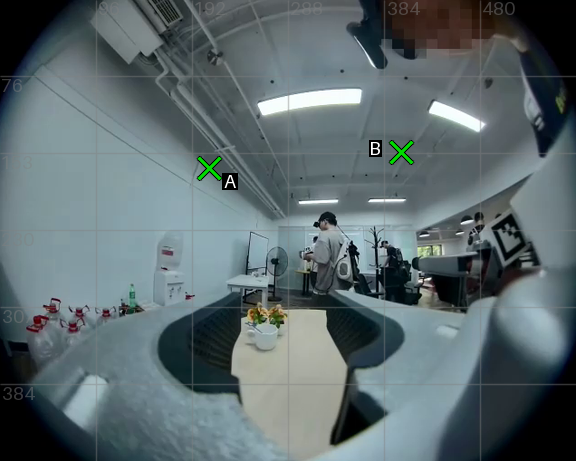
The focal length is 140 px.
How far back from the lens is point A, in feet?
7.1
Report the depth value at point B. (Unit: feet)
8.9
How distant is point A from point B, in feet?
15.1
